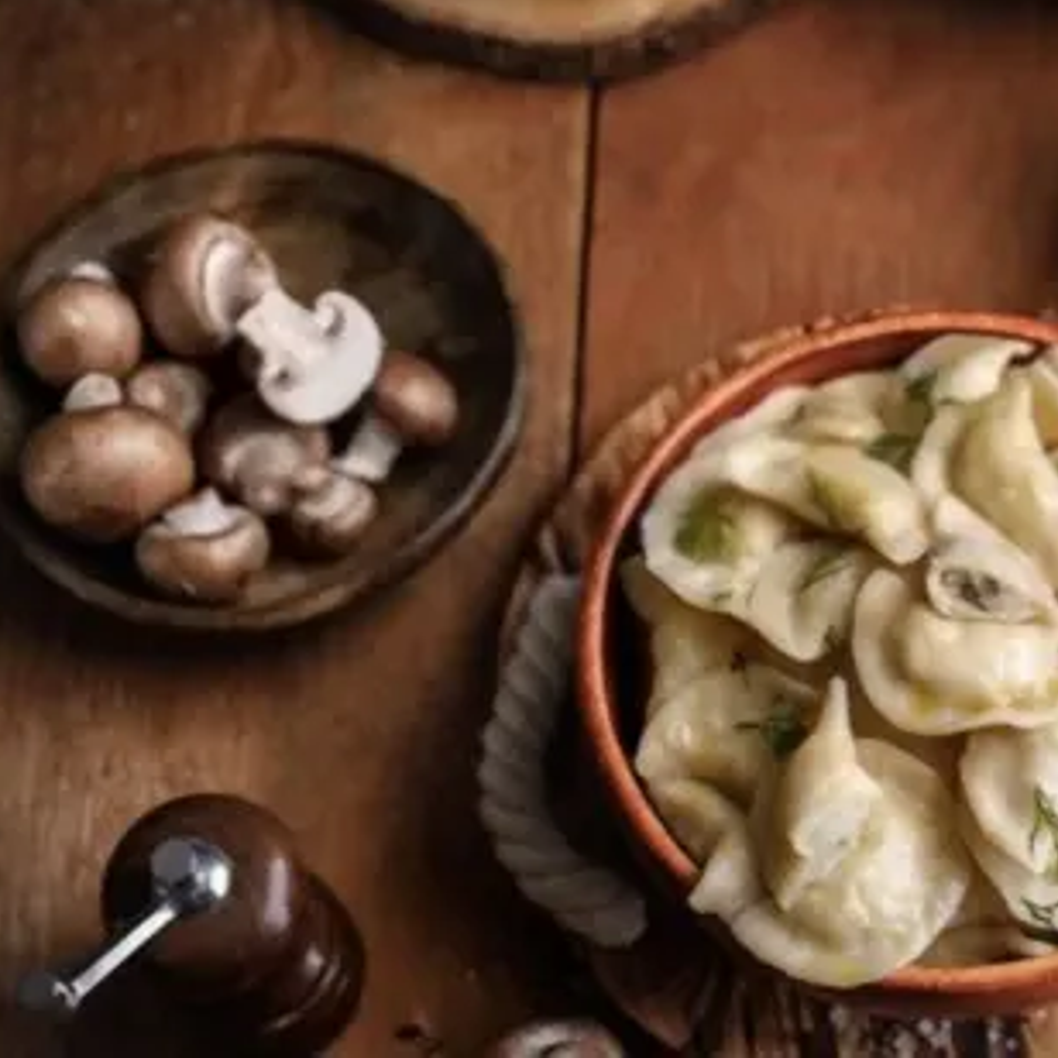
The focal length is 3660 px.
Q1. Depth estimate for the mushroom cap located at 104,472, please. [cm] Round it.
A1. About 106 centimetres

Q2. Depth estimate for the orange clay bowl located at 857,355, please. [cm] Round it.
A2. About 106 centimetres

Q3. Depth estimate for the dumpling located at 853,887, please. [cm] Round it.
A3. About 94 centimetres

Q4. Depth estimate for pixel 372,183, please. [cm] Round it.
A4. About 115 centimetres

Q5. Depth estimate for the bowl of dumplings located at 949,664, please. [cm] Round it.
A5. About 94 centimetres

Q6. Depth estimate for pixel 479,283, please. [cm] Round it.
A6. About 113 centimetres

